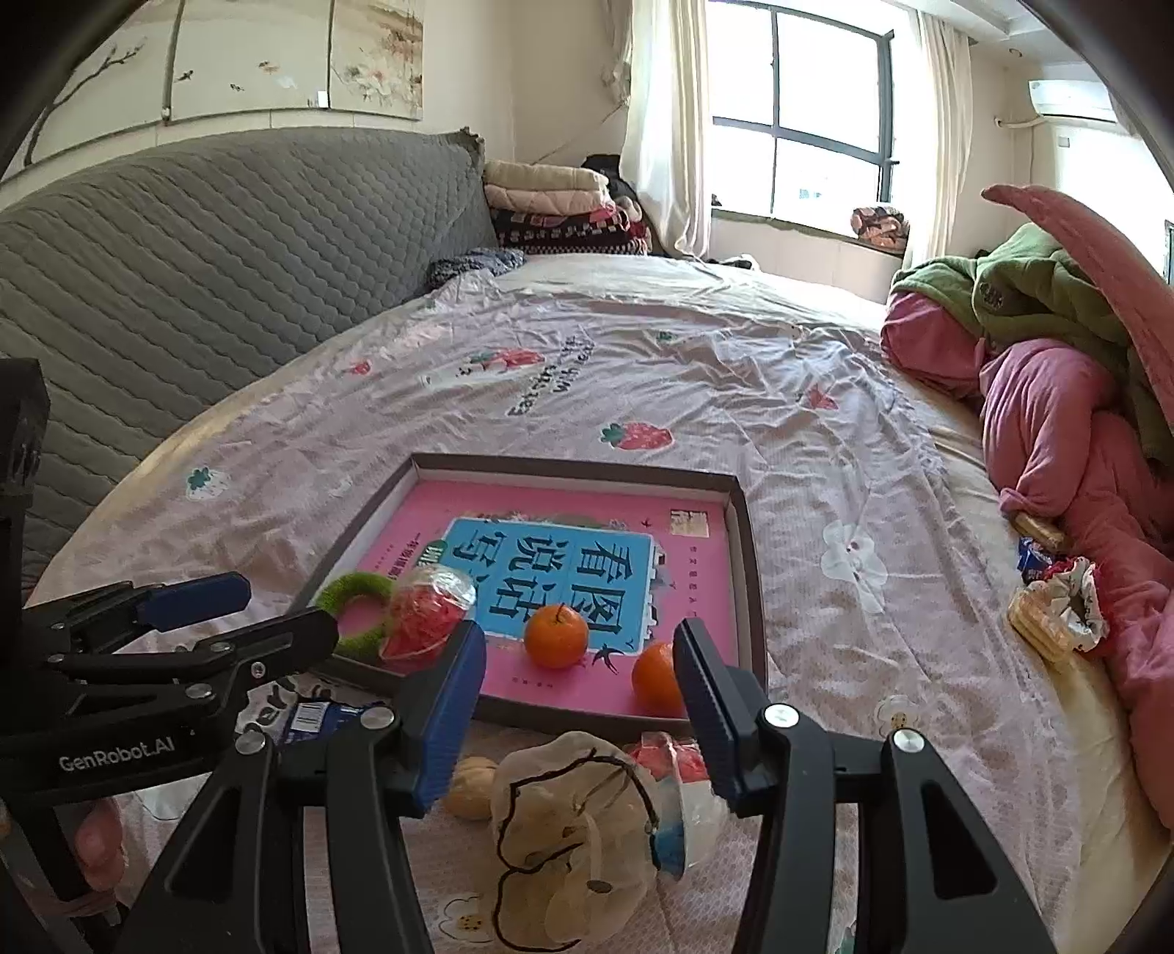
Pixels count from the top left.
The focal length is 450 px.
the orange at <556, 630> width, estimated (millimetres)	37
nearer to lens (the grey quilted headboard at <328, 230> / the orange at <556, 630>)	orange
